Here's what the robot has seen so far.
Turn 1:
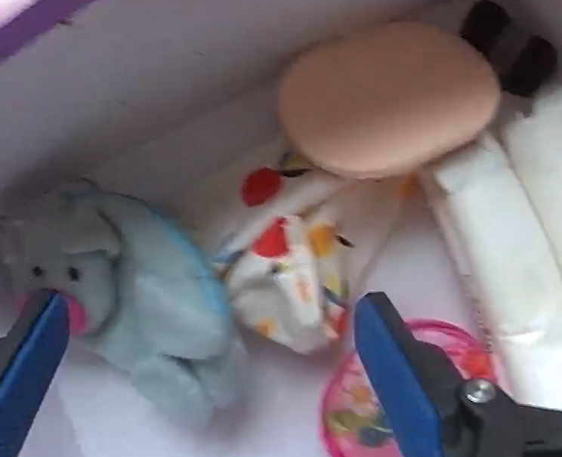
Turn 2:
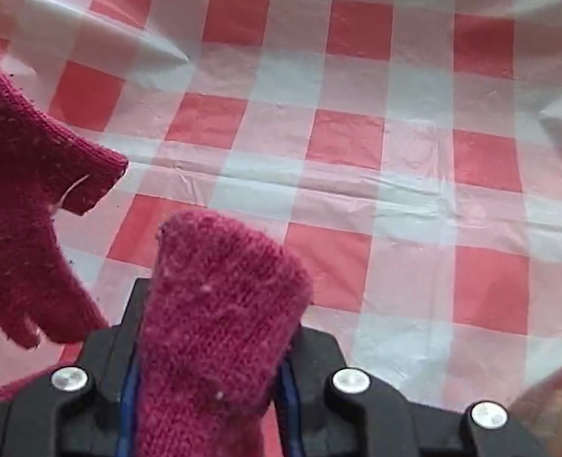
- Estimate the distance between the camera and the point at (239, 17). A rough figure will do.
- Around 15 in.
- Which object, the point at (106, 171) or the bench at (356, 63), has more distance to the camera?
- The bench at (356, 63).
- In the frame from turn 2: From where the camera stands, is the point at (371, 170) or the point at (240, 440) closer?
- The point at (240, 440).
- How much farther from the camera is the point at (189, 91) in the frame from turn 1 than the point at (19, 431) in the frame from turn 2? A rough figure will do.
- 5 in.
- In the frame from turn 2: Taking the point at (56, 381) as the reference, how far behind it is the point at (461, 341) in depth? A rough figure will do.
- Around 7 in.
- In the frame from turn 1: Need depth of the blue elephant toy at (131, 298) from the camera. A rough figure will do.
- Around 7 in.
